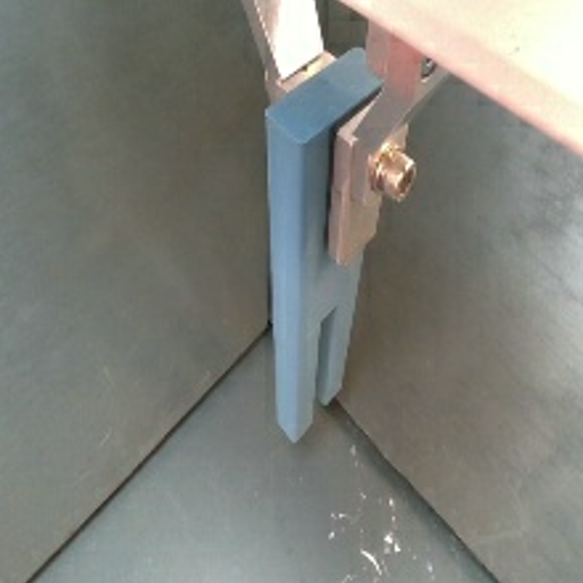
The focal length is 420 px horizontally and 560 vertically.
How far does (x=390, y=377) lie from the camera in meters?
0.261

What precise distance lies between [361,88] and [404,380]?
162 mm

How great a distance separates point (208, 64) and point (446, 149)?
160mm

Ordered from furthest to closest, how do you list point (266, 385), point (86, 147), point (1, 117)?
point (266, 385) → point (86, 147) → point (1, 117)

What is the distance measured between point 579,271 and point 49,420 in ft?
0.970

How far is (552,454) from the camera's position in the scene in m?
0.216

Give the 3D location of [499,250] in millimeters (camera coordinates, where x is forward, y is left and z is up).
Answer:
(232, -118, 17)

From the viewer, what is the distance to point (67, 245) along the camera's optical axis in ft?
0.777

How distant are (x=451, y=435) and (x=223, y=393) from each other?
0.496 ft

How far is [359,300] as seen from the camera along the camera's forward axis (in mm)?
273

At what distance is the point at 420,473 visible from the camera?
0.823 ft

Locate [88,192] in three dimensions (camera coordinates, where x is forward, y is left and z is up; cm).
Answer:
(24.2, 11.7, 4.3)

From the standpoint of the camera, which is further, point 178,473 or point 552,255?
point 178,473

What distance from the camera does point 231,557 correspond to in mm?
243

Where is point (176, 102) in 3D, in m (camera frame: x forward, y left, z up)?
(0.267, 0.074, 0.091)

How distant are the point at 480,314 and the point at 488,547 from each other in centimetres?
10.0

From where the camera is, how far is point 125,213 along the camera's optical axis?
25.3 cm

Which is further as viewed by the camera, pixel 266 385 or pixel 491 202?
pixel 266 385

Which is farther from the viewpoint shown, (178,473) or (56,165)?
(178,473)

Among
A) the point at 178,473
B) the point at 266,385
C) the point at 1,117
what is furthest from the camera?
the point at 266,385

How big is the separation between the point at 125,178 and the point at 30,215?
0.053 m

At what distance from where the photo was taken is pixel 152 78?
0.850 feet

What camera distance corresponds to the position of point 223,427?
28.0 centimetres
